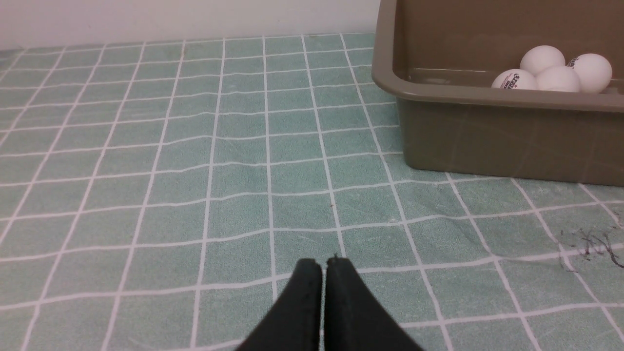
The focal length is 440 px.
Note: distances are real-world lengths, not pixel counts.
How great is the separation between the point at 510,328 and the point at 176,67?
0.416 m

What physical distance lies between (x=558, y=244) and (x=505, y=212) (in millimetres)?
39

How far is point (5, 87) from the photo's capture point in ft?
1.532

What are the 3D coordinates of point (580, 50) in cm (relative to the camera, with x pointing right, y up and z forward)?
(26.6, 13.0, 44.1)

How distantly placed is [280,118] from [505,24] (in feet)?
0.785

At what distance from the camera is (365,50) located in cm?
51.2

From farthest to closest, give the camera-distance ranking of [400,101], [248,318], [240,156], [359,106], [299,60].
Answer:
[299,60]
[359,106]
[240,156]
[400,101]
[248,318]

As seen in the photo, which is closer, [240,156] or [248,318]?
[248,318]

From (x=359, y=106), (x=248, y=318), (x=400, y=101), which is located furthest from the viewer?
(x=359, y=106)

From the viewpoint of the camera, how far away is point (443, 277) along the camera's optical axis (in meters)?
0.277

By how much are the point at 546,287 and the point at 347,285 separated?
0.222 m

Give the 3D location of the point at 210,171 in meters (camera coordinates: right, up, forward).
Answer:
(-0.084, 0.007, 0.358)

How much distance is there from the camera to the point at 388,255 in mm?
291

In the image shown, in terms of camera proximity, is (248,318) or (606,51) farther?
(606,51)

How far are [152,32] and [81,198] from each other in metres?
0.278

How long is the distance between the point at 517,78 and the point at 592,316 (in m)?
0.202

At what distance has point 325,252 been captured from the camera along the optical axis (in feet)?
0.963

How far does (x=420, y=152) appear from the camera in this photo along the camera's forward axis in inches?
13.09

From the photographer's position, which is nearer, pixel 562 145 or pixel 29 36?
pixel 562 145

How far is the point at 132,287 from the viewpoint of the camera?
27.5 cm

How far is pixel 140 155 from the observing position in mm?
376

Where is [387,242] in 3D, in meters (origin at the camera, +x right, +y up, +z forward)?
(0.050, -0.042, 0.298)

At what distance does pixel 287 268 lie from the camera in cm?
28.4
